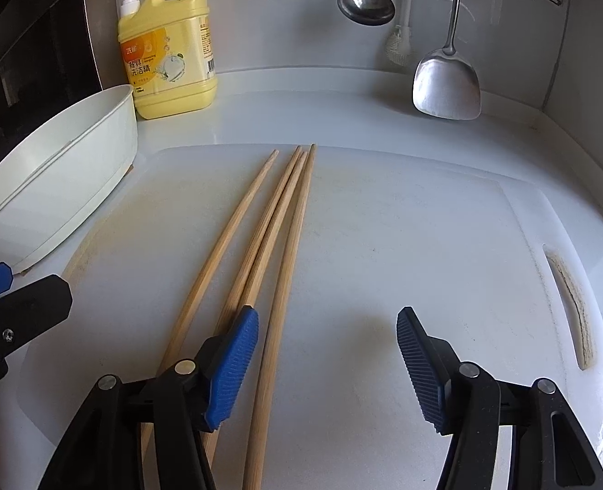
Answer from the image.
Prompt: What is the direct line distance between pixel <368, 337> and pixel <486, 201> in meters? Tell me briefly.
Response: The segment joining pixel <368, 337> and pixel <486, 201> has a length of 0.149 m.

Prompt: depth from camera for pixel <199, 253>
Use meters. Tell me briefly.
Response: Seen from the camera, pixel <199, 253> lies at a depth of 0.161 m.

Prompt: Judge whether pixel <416, 212> lies more than 0.13 m away from the camera. Answer yes or no.
Response: yes

